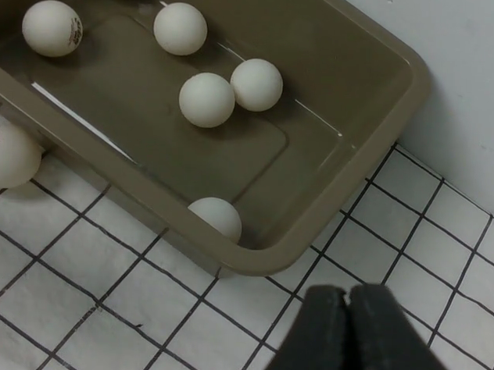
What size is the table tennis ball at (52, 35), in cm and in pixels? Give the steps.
True span ~ 4.0 cm
Edges: (52, 0), (52, 56)
Span in pixels = 56 - 0 = 56 px
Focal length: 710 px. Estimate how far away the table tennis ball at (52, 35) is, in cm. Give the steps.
Distance from the camera = focal length * true span / span in pixels = 710 * 4.0 / 56 = 50.7 cm
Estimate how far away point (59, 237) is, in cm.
44.8
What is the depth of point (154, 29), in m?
0.546
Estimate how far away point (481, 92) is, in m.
0.507
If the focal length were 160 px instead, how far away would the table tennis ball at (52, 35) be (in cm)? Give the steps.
Distance from the camera = focal length * true span / span in pixels = 160 * 4.0 / 56 = 11.4 cm
